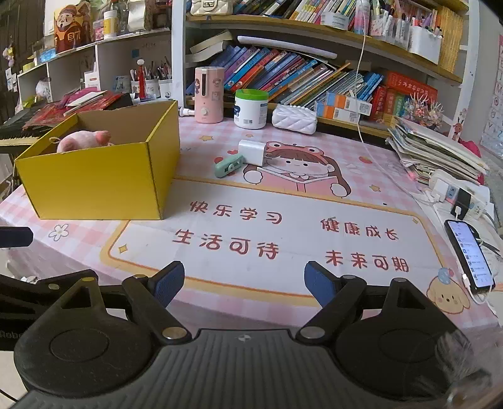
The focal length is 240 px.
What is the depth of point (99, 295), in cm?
6.7
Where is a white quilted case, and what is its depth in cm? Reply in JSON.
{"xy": [294, 118], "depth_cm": 60.7}
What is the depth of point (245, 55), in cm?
65.8
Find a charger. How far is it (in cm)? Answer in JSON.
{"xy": [253, 152], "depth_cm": 45.0}
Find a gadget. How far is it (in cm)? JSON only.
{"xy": [229, 165], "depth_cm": 42.3}
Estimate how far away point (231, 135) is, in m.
0.59
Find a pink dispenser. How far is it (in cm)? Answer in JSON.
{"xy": [208, 94], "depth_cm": 59.7}
